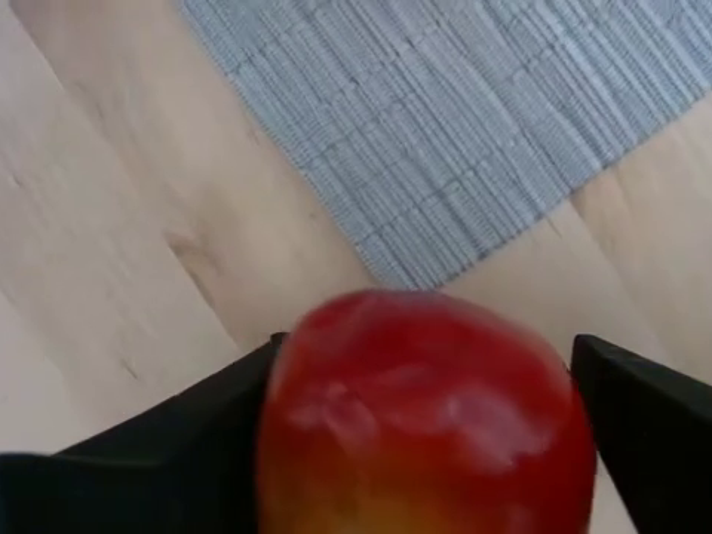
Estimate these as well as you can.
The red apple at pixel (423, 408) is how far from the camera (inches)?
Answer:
3
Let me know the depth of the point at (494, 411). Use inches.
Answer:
3
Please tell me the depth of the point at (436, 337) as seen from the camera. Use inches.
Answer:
3
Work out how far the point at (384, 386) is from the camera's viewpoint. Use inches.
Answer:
3
